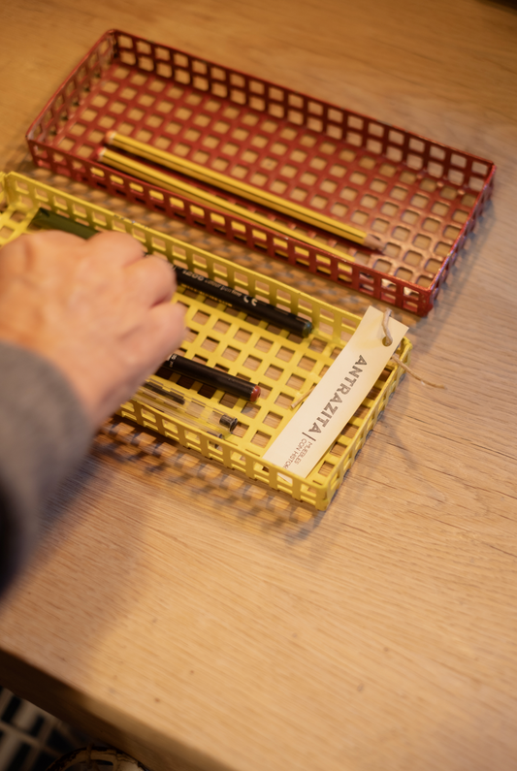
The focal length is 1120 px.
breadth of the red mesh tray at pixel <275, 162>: 90 mm
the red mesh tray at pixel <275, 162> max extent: 248 mm
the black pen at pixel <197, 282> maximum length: 158 mm
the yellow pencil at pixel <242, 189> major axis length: 165 mm
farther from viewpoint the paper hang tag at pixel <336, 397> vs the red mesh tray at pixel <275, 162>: The red mesh tray
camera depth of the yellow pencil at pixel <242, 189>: 628 mm
